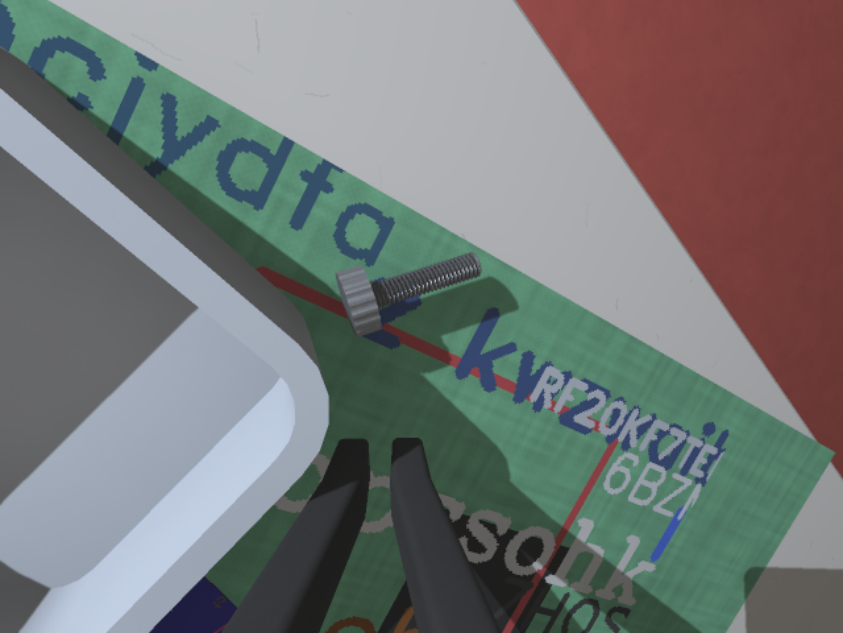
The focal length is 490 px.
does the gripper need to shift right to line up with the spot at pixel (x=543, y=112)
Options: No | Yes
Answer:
Yes
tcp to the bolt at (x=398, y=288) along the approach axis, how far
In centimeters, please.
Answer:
1.7 centimeters.
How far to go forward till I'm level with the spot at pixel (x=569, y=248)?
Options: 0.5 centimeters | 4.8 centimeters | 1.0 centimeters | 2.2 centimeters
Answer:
4.8 centimeters
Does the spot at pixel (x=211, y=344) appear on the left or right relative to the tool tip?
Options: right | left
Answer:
left
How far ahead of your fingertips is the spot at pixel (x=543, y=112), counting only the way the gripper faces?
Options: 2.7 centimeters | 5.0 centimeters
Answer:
5.0 centimeters
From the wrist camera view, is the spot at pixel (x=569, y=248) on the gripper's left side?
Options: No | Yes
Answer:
No
